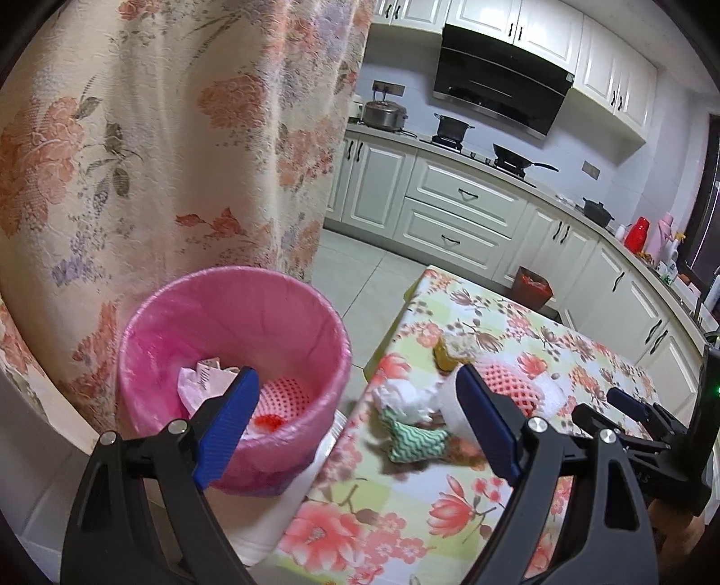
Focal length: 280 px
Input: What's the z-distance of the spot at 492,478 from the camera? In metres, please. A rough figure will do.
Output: I'd estimate 0.24 m.
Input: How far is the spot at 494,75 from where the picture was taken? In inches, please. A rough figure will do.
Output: Its depth is about 49 in.
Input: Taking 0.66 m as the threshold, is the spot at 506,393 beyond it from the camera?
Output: No.
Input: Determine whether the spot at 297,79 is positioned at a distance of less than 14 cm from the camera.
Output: No.
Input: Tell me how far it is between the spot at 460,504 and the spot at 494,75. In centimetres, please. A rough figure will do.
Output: ~216 cm
